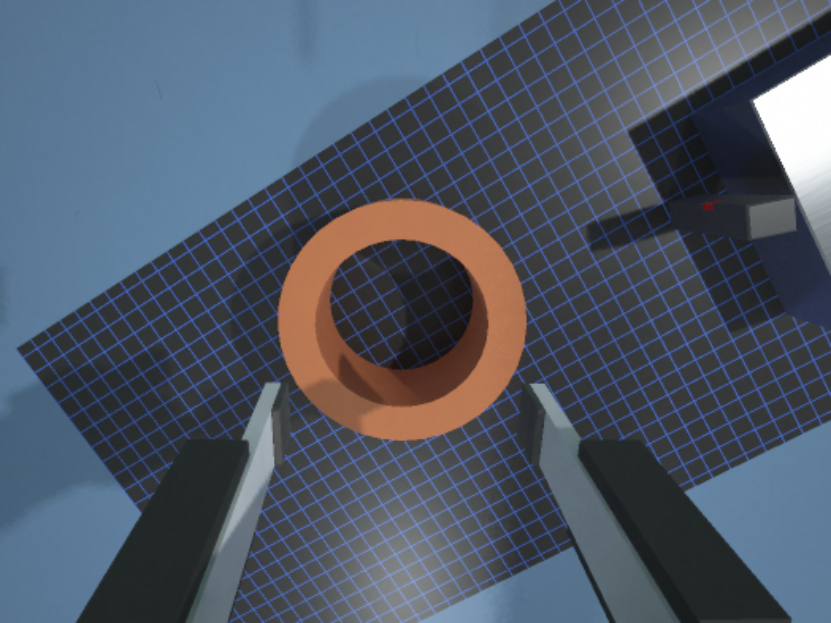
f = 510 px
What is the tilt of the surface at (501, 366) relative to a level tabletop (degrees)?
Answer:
about 0 degrees
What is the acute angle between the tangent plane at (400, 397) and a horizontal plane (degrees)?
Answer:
about 90 degrees
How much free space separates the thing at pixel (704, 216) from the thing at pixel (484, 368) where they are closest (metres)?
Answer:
about 0.088 metres
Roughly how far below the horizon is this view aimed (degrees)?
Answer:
about 76 degrees
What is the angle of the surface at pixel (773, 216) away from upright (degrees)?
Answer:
about 90 degrees
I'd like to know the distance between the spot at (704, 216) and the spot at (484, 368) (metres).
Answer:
about 0.119 metres
